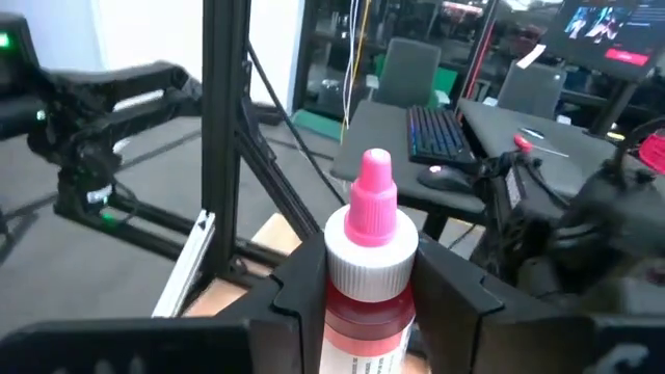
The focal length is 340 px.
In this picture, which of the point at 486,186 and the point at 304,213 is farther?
the point at 486,186

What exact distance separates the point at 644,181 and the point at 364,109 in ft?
2.900

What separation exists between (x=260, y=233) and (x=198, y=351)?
1.793 ft

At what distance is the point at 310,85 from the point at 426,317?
364.4 centimetres

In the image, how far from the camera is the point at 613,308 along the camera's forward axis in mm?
191

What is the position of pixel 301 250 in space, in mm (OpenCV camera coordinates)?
(-10, 17, 89)

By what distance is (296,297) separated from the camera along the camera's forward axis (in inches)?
2.55

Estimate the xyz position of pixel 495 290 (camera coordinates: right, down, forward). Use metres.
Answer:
(0.031, 0.021, 0.067)

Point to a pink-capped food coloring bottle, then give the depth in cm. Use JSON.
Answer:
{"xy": [370, 249], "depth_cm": 9.0}

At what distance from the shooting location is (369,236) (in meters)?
0.089

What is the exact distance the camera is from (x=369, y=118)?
39.81 inches

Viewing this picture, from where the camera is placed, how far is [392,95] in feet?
8.649

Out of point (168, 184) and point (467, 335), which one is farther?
point (168, 184)

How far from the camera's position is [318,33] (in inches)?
127.75

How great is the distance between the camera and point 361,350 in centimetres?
10.2

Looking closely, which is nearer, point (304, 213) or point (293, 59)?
point (304, 213)

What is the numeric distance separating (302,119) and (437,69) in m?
1.479

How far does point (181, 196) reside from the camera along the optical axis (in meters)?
1.940
